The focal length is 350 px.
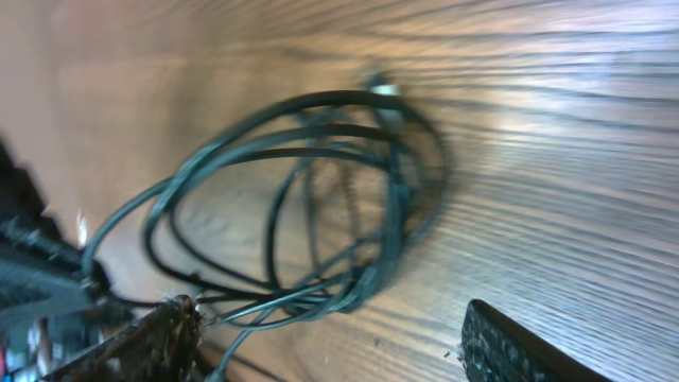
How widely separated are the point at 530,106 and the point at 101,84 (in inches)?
22.82

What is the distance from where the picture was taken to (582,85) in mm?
136

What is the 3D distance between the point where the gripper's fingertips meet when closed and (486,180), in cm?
11.1

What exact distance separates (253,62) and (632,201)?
0.25 metres

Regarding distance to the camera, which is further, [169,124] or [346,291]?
[169,124]

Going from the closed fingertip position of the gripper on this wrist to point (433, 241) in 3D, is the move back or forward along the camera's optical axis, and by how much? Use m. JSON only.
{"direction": "forward", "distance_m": 0.099}

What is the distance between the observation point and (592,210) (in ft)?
0.47

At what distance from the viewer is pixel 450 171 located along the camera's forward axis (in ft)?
0.59

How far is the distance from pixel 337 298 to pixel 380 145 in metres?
0.11

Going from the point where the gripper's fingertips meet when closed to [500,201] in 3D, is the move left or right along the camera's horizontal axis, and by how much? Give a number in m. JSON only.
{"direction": "right", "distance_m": 0.079}

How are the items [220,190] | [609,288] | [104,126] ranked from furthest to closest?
[104,126]
[220,190]
[609,288]

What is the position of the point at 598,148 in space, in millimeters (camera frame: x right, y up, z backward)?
(105, 16, -136)

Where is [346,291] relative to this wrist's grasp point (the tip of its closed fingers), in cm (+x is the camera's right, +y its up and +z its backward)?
(0.7, -3.3, -13.5)

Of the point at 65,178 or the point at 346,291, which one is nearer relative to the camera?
the point at 346,291

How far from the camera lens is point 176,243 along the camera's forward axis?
1.410 ft

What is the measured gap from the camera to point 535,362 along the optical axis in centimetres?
6.2

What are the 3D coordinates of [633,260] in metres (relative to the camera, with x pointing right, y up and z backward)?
(0.118, -0.028, -0.136)

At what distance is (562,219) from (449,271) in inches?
2.50

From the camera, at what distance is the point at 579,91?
13.7 cm

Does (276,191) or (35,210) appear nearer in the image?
(35,210)

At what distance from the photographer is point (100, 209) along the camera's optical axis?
0.64 meters

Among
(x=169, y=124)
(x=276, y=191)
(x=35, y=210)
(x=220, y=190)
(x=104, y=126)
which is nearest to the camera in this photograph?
(x=35, y=210)

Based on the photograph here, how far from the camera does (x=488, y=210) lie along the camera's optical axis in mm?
170

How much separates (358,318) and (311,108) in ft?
0.49

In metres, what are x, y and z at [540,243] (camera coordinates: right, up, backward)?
(0.094, -0.025, -0.157)

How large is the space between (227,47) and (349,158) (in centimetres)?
15.8

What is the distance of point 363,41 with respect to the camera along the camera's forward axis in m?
0.20
